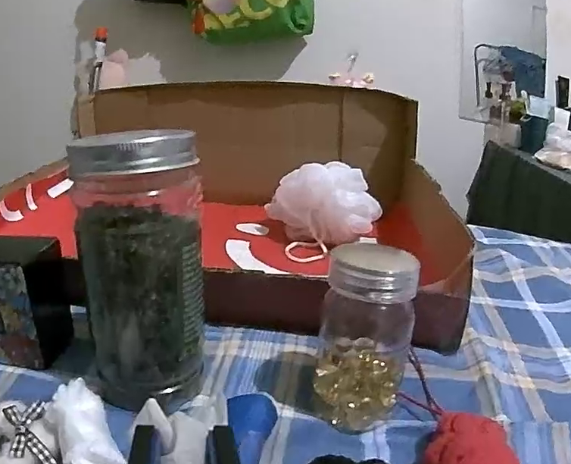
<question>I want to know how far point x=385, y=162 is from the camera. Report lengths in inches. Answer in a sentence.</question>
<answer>The estimated depth of point x=385, y=162 from the camera is 19 inches.</answer>
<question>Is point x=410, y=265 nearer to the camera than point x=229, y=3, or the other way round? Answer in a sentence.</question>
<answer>Of point x=229, y=3 and point x=410, y=265, the lower depth value goes to point x=410, y=265.</answer>
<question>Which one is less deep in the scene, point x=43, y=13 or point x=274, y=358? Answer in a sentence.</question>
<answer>Looking at point x=43, y=13 and point x=274, y=358, the camera sits closer to point x=274, y=358.</answer>
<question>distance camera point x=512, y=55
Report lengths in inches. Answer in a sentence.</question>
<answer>The camera is separated from point x=512, y=55 by 49 inches.</answer>
